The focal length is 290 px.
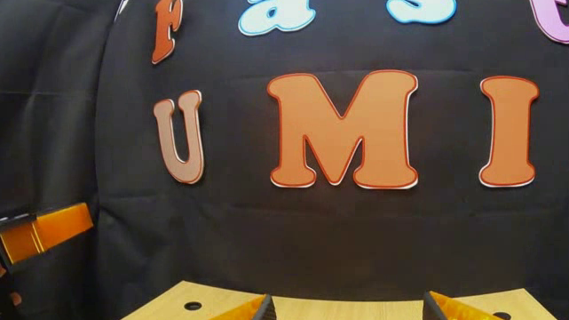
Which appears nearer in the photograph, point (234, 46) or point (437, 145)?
point (437, 145)

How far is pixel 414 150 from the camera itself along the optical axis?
0.575m

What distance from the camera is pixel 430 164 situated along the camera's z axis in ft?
1.864

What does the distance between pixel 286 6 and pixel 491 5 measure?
0.520 metres

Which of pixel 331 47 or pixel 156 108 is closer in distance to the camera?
pixel 331 47

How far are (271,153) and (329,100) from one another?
0.204 m

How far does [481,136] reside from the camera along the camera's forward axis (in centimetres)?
51.6

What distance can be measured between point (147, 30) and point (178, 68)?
27.6 centimetres

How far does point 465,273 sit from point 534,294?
289 mm

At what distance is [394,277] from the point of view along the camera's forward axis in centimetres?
64.4

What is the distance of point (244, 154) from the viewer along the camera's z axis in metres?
0.730

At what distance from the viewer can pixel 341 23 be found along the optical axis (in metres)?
0.600

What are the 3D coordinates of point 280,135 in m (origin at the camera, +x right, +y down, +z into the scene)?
(-0.012, -0.066, 0.682)

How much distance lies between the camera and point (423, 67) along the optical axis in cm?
54.3

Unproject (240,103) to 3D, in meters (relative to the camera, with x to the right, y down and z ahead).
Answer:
(-0.117, -0.163, 0.714)

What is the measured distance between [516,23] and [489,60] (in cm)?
15.5

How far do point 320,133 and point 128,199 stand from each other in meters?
0.666

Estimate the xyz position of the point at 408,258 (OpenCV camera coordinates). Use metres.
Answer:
(0.303, 0.280, 0.622)

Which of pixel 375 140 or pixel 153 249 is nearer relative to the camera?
pixel 375 140

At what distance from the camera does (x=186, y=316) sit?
0.659m

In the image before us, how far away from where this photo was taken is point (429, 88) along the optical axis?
1.788 feet
